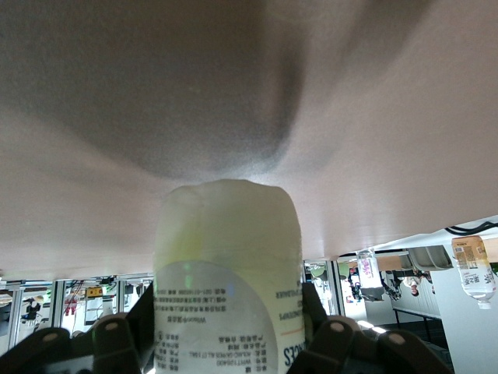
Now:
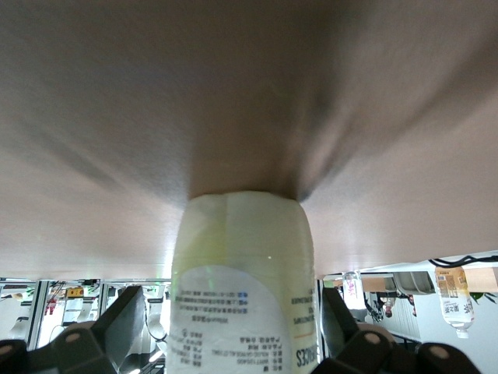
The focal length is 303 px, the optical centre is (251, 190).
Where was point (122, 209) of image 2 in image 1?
[100, 174]
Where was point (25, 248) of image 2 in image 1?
[22, 240]
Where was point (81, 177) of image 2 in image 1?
[33, 123]
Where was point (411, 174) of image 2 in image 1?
[421, 89]
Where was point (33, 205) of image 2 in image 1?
out of view
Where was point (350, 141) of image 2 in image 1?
[341, 30]
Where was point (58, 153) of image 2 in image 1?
out of view
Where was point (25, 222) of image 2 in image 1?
[3, 201]
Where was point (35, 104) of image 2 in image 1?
out of view
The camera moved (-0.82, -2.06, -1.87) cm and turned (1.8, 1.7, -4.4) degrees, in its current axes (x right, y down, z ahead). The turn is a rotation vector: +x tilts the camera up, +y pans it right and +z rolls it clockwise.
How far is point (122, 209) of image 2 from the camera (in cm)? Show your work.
Same point in image 1: (100, 174)
Lens distortion: small
Without the rotation = (100, 174) rotated by (-1.8, -1.7, 4.4) degrees = (90, 171)
Disparity in y = 171 - 209 = -38 px
Pixels from centre = 171 - 190 = -19 px
Depth = (focal length * move down - pixels from centre * move ahead) / disparity = (303 * (-2.06) - (-19) * (-1.87)) / (-38) = (-624.18 - 35.53) / (-38) = -659.71 / (-38) = 17.4 cm
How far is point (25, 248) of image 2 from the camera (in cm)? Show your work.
Same point in image 1: (22, 240)
Lens distortion: small
Without the rotation = (22, 240) rotated by (-1.8, -1.7, 4.4) degrees = (3, 233)
Disparity in x = 3 - 25 = -22 px
Pixels from centre = 3 - 251 = -248 px
Depth = (focal length * move right - pixels from centre * move ahead) / disparity = (303 * (-0.82) - (-248) * (-1.87)) / (-22) = (-248.46 - 463.76) / (-22) = -712.22 / (-22) = 32.4 cm
